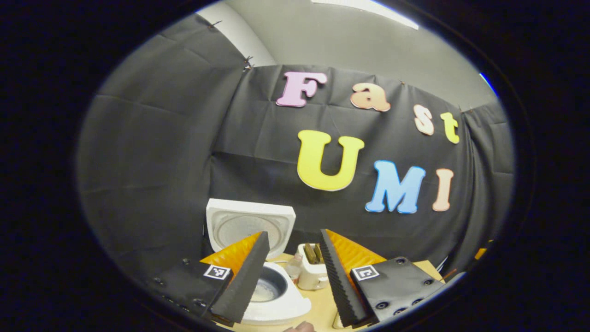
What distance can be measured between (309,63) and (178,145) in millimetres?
2920

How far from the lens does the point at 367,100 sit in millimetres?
759

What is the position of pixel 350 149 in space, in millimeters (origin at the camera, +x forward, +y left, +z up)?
(767, -305, 119)

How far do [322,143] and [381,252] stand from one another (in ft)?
2.932

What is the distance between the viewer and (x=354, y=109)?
2.552 ft

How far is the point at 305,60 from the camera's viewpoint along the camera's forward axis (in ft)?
7.138

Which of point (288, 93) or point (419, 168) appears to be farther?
point (288, 93)

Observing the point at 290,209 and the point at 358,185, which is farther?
the point at 358,185

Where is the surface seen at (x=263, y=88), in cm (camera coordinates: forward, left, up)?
(94.2, 23.5, 68.4)

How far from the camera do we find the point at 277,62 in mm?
2346

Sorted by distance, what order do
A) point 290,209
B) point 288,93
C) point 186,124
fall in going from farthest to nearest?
point 288,93 → point 186,124 → point 290,209

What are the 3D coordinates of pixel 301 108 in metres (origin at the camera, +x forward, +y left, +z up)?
(0.868, -0.040, 0.439)

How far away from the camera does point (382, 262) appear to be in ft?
0.216

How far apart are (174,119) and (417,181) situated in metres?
1.469

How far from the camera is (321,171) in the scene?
0.812m

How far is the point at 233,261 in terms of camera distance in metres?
0.084

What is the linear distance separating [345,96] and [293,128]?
41.8cm

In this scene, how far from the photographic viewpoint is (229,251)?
10.0cm

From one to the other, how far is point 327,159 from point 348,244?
0.721m

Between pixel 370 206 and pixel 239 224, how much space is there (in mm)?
692

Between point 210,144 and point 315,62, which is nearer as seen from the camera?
point 210,144

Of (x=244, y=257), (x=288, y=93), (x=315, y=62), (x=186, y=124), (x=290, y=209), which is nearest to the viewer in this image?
(x=244, y=257)

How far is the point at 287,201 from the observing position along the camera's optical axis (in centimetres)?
84.0
